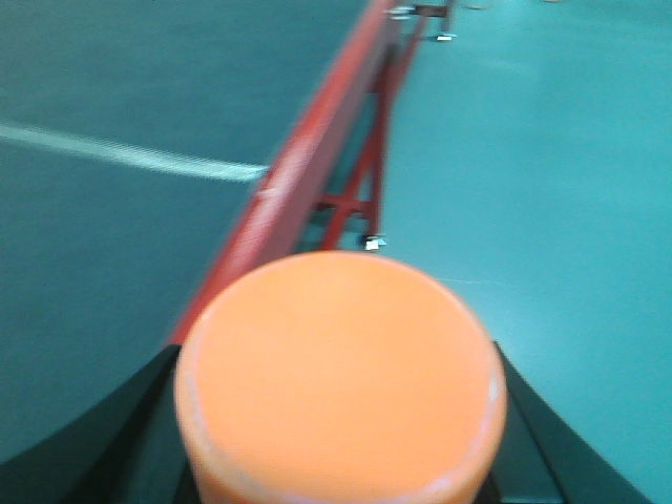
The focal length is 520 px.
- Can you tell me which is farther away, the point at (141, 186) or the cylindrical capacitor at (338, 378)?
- The point at (141, 186) sits farther back.
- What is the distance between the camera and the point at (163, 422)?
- Somewhere near 0.099 meters.
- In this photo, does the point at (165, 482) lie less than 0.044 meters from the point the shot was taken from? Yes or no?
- no
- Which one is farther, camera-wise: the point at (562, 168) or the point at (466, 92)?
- The point at (466, 92) lies farther out.
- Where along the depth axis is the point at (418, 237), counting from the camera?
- Close to 1.709 meters.
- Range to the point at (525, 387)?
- That's 0.109 meters.
